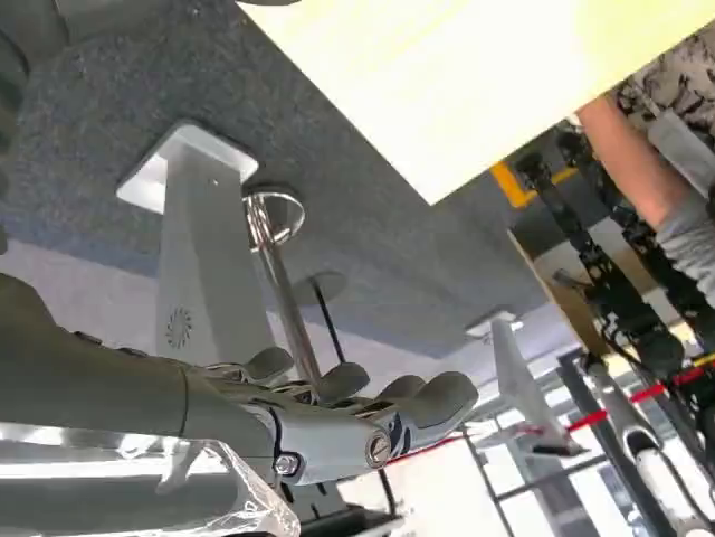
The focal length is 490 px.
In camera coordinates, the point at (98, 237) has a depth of 141.2 centimetres.
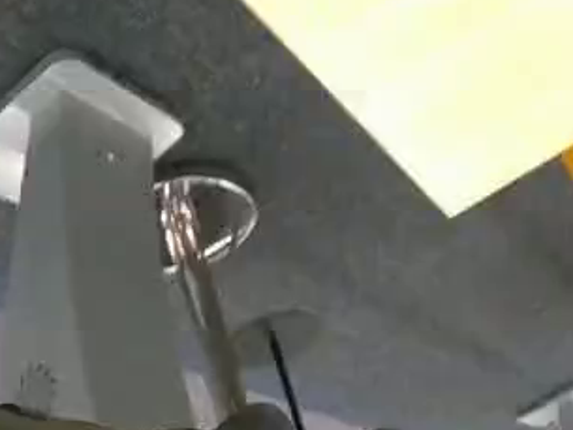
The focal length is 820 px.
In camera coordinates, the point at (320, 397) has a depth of 246.1 centimetres.
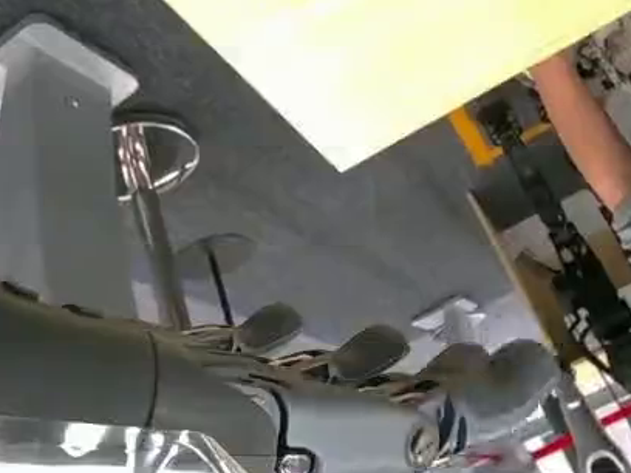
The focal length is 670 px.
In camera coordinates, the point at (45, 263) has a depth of 105.2 centimetres.
